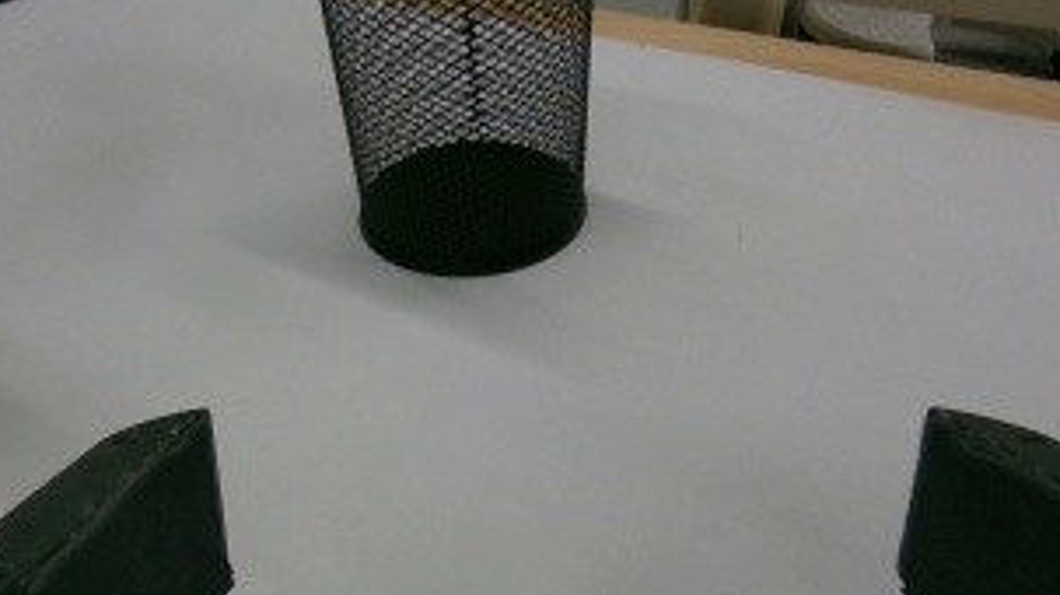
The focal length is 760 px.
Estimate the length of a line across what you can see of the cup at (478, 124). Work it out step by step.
Actual span ≈ 7.6 cm
Endpoints: (344, 124), (585, 124)
Apparent span = 585 − 344 = 241 px
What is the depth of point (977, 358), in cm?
21.5
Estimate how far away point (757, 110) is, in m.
0.331
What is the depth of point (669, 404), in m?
0.208
